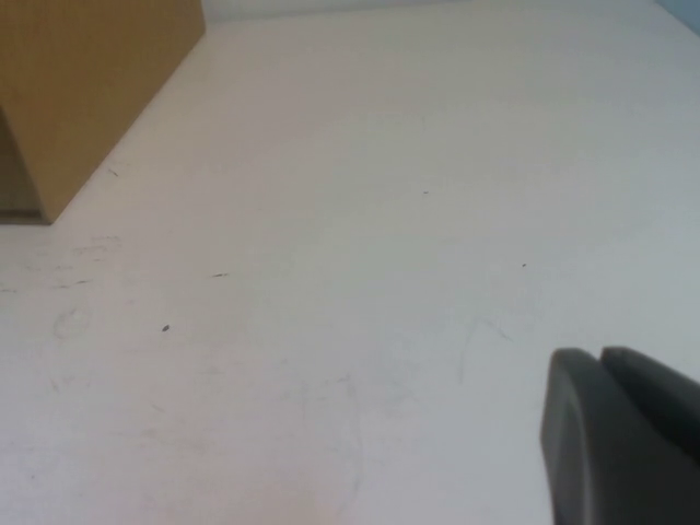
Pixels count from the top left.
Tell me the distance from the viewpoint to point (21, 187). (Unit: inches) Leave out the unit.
16.3
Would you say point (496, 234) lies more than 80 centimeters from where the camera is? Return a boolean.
false
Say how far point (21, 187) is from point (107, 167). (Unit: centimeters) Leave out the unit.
7.4
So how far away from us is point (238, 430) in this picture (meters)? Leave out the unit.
0.280
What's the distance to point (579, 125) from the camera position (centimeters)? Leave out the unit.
45.7
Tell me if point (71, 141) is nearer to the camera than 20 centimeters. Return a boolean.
false
